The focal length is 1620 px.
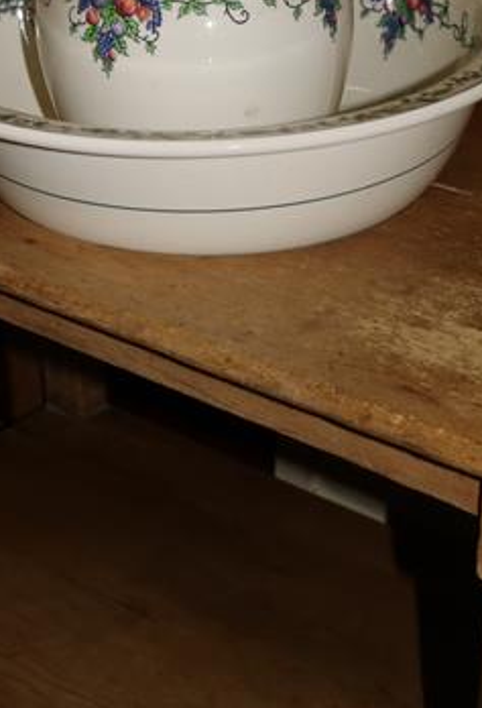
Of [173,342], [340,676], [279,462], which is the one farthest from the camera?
[279,462]

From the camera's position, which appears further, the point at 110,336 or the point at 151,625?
the point at 151,625

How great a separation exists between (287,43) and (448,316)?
183 mm

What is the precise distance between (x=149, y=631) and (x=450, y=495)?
0.52m

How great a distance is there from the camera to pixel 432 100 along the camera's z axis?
0.84m

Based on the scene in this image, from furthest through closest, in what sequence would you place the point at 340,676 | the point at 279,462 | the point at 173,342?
the point at 279,462
the point at 340,676
the point at 173,342

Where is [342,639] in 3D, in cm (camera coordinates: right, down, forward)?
(8, 22, 123)

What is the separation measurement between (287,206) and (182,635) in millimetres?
485

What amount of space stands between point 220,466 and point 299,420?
0.62 metres

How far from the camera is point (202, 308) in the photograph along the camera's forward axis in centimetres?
84

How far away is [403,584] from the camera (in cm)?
129

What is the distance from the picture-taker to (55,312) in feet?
2.84

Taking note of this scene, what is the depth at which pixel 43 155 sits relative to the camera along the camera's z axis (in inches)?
33.3

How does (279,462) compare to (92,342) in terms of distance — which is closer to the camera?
(92,342)

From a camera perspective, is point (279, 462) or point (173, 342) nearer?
point (173, 342)

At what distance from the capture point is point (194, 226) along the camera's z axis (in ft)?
2.82

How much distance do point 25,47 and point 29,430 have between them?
0.50 m

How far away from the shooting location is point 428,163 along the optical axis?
2.95 feet

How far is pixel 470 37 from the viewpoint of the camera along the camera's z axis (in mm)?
994

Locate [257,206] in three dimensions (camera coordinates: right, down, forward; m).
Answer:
(0.01, -0.08, 0.85)

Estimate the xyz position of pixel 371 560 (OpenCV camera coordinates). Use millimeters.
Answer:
(106, 168, 1318)

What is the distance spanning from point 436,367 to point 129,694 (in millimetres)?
491

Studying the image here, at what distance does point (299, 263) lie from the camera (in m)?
0.89
